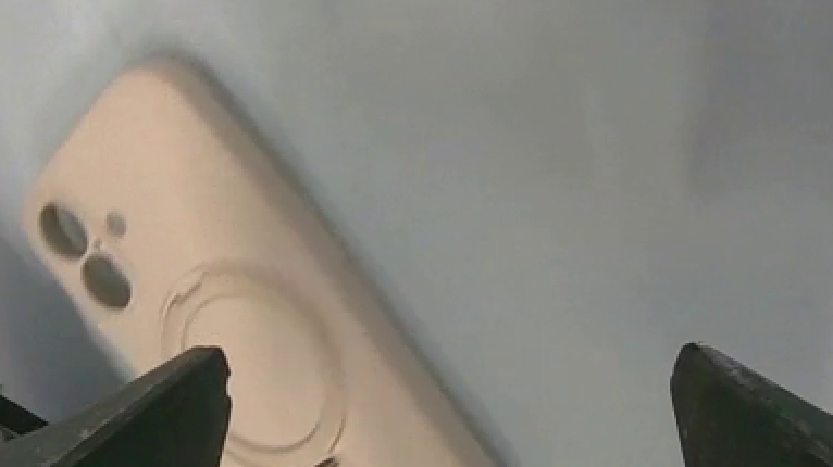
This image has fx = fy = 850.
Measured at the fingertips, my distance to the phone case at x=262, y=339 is 3 inches.
